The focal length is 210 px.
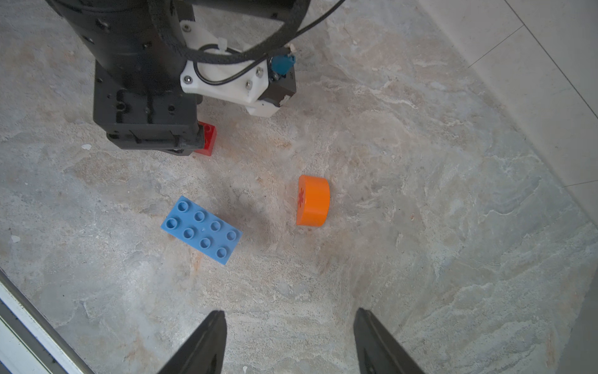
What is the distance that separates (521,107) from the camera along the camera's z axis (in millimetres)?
448

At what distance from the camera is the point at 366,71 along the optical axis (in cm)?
37.6

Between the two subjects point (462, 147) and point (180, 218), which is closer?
point (180, 218)

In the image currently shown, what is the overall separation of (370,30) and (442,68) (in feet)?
0.51

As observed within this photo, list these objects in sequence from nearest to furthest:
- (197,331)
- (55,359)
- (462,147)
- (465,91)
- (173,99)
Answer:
(197,331) < (173,99) < (55,359) < (462,147) < (465,91)

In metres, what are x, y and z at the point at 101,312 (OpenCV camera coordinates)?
(-0.213, 0.126, 0.211)

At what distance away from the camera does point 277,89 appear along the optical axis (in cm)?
20.5

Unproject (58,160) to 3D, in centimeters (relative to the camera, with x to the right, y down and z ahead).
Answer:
(-27.6, -2.9, 23.0)

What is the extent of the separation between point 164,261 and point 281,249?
0.14 meters

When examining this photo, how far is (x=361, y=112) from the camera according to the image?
0.35 meters

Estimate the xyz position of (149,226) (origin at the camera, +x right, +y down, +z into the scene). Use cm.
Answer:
(-17.8, 4.4, 24.1)

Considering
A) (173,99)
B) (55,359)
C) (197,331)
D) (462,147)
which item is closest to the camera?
(197,331)

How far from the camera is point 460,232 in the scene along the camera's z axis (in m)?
0.36

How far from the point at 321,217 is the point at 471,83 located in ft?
1.35

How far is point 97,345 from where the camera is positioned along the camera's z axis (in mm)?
204

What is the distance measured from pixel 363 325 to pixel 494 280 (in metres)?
0.41

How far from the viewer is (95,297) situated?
0.21 m

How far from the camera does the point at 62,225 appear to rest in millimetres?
218

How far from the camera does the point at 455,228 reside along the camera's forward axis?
0.36 metres

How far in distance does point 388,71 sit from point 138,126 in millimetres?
388

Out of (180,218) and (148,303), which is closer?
(180,218)

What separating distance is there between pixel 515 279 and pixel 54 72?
0.73 m

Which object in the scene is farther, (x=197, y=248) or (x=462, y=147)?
(x=462, y=147)
